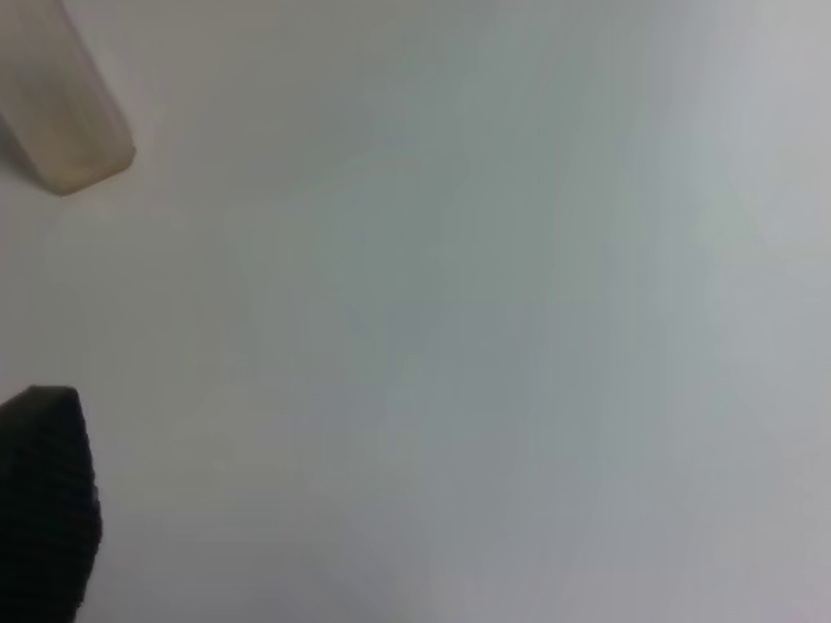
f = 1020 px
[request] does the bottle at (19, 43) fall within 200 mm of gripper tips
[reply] no
